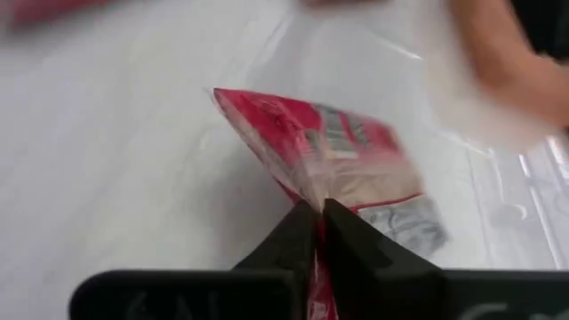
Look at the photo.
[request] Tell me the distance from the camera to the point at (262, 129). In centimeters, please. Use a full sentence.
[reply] From where the picture was taken, the point at (262, 129) is about 11.2 centimeters away.
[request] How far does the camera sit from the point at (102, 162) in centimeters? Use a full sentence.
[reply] The z-distance from the camera to the point at (102, 162) is 14.2 centimeters.
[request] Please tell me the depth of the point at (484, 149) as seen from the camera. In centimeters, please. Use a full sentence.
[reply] The point at (484, 149) lies at roughly 29.1 centimeters from the camera.
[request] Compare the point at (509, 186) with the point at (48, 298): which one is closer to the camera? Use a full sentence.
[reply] Between the point at (509, 186) and the point at (48, 298), the one closer to the camera is the point at (48, 298).
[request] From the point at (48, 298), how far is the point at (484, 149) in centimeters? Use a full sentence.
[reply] The actual distance between the point at (48, 298) and the point at (484, 149) is close to 35.4 centimeters.
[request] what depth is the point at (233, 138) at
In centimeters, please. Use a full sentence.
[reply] Measured from the camera, the point at (233, 138) is 17.8 centimeters away.
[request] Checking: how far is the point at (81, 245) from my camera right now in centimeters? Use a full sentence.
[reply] The scene depth at the point at (81, 245) is 12.3 centimeters.
